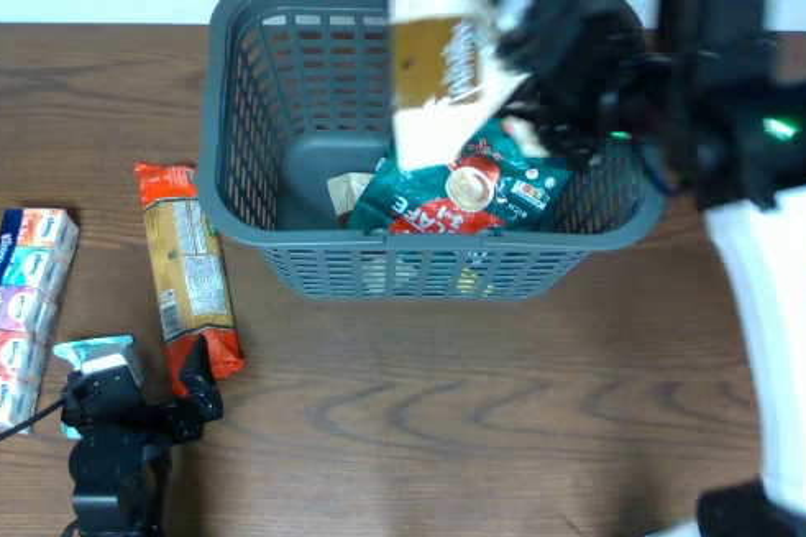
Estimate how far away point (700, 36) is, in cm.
43.8
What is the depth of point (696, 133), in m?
0.411
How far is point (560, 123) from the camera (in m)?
0.545
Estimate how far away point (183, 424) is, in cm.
72.3
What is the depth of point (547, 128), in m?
0.539
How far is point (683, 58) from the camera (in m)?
0.464
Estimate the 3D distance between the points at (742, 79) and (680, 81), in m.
0.039
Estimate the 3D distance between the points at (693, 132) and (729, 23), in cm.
7.3
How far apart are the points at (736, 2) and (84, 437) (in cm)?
55.5
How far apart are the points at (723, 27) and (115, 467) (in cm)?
52.4
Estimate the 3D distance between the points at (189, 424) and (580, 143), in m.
0.442
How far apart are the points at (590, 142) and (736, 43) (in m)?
0.144
